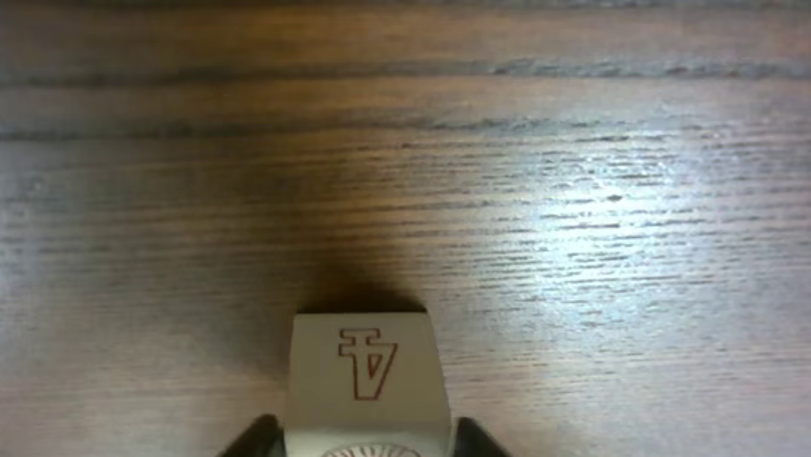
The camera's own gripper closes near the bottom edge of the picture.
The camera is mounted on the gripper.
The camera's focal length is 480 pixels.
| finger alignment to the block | Right 0.1 cm and up 1.1 cm |
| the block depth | 8.7 cm |
